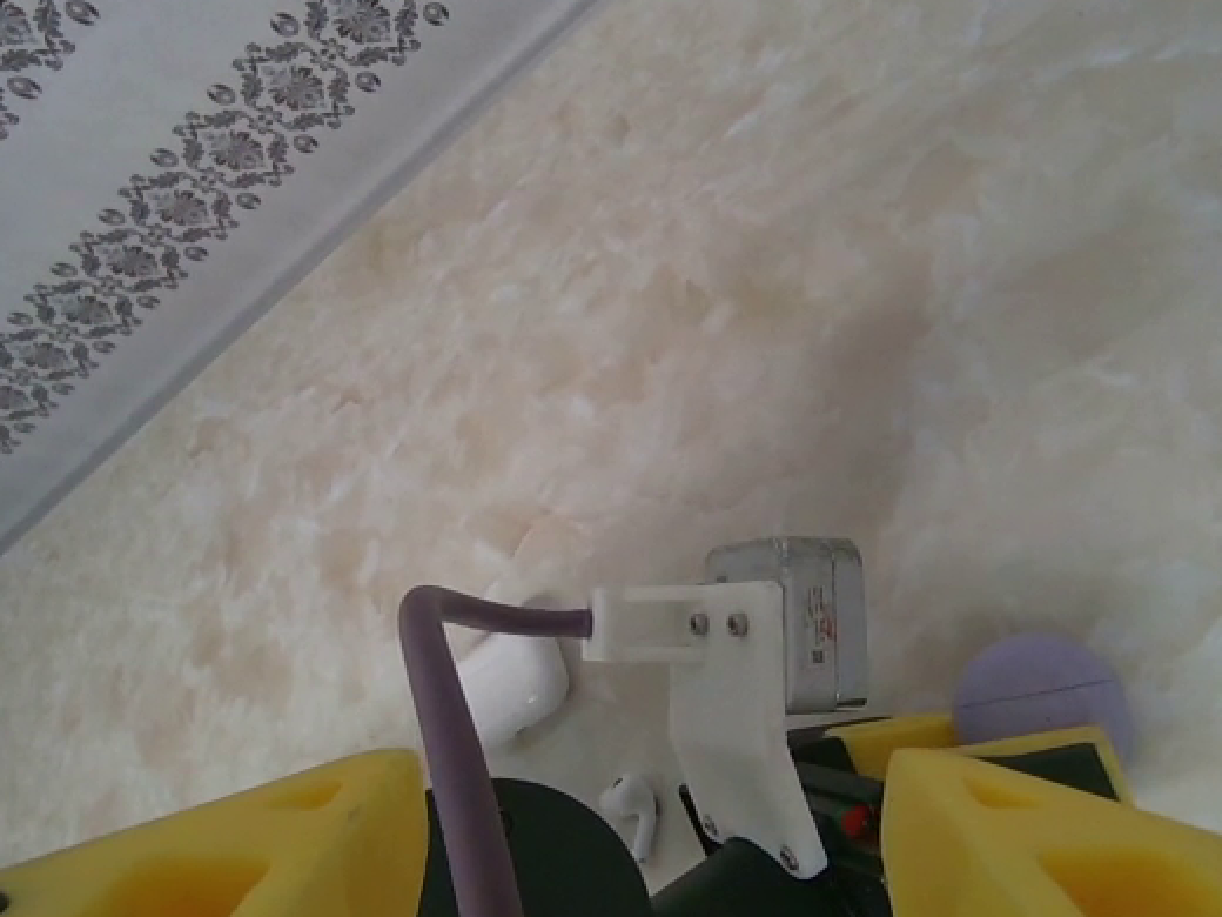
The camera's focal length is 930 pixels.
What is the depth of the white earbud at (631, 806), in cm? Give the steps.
True span ≈ 2.6 cm
Opposite edges: (616, 783), (654, 840)
Span in pixels = √((654 - 616)² + (840 - 783)²) = 69 px
Distance from the camera = focal length × true span / span in pixels = 930 × 2.6 / 69 = 35.0 cm
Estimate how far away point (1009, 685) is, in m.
0.28
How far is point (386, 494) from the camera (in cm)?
50.6
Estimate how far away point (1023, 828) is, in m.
0.07
